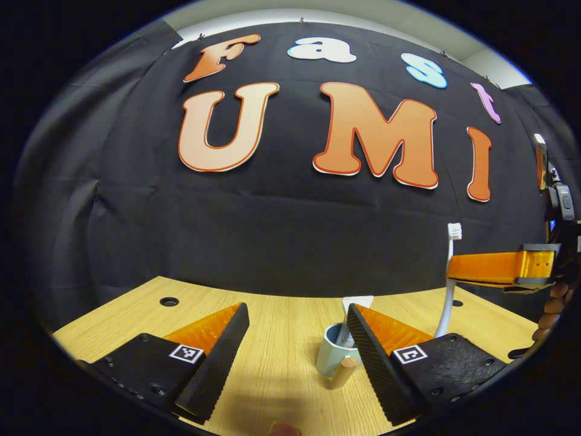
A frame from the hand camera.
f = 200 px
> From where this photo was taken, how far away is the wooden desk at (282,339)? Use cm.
36.6cm
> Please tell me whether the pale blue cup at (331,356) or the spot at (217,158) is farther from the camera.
the spot at (217,158)
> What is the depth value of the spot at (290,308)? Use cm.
51.8cm
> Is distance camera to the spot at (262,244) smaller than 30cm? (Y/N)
N
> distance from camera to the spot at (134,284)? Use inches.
22.1in
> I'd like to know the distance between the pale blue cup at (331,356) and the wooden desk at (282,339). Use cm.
18.0cm
